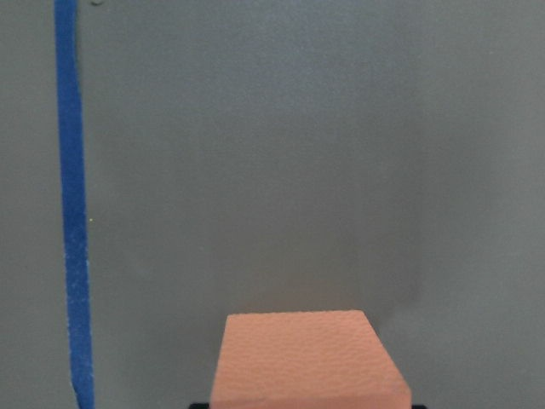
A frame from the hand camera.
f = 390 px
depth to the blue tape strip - 0.166 metres.
